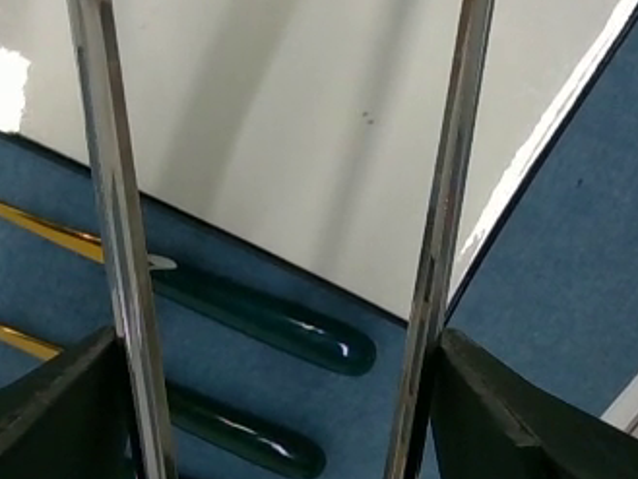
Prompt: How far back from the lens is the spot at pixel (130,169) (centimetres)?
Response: 21.3 cm

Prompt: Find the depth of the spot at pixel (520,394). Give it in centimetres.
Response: 10.3 cm

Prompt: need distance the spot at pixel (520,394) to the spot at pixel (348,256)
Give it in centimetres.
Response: 12.8 cm

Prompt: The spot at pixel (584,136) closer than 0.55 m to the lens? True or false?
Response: true

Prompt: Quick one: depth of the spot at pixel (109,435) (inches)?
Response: 5.3 in

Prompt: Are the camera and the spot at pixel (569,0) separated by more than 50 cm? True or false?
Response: false

